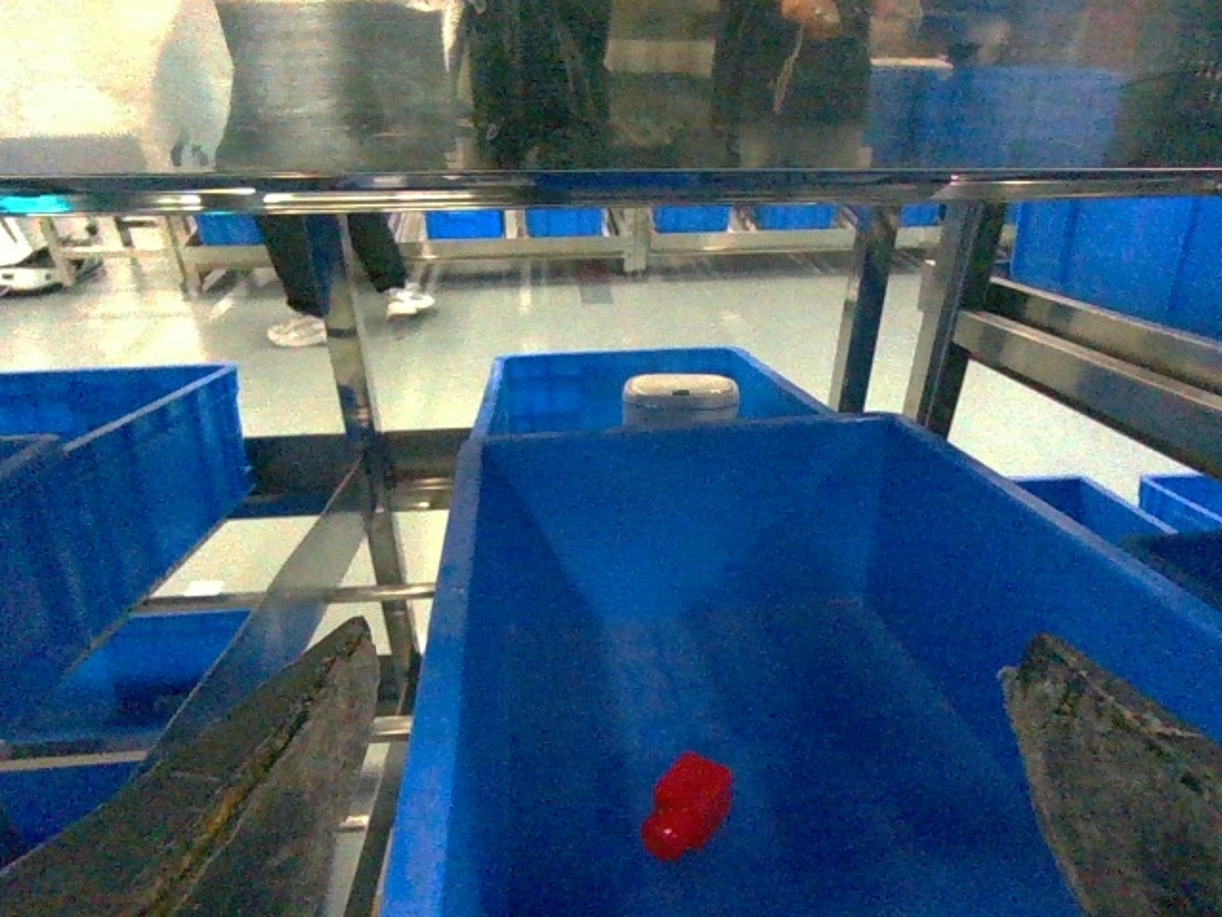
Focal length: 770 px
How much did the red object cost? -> Can't tell from the photo.
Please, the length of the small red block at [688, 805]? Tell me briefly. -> The real-world length of the small red block at [688, 805] comes to approximately 6cm.
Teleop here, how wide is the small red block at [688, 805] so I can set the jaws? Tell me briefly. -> Width-wise, the small red block at [688, 805] comes in at 4cm.
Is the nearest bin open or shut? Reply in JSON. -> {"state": "open"}
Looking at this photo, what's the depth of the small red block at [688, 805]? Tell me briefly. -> The small red block at [688, 805] is at a depth of 42cm.
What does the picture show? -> A gripper's two jaws reach toward a blue bin holding a small red object, with metal racks, more blue bins and a person's legs beyond.
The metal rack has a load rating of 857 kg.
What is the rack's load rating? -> The rack's load rating is 857 kg.
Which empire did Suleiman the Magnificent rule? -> The Ottoman Empire
